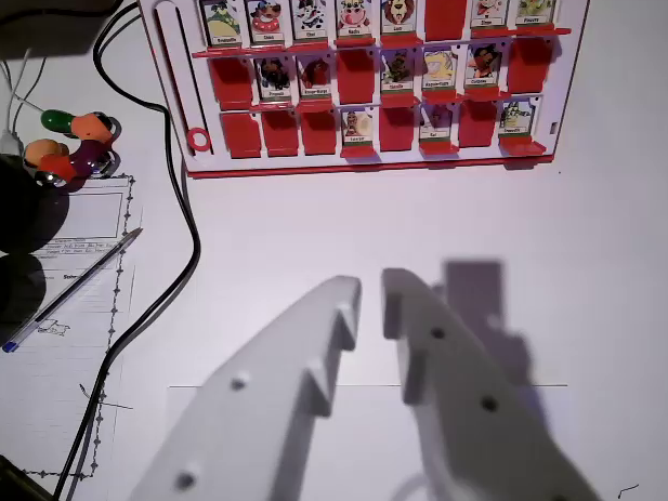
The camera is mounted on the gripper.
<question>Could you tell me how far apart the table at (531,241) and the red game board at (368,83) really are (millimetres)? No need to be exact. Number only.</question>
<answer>177</answer>
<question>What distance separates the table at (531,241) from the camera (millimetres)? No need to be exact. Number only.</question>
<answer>296</answer>
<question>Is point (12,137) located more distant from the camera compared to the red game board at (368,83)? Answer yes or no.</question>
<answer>yes</answer>
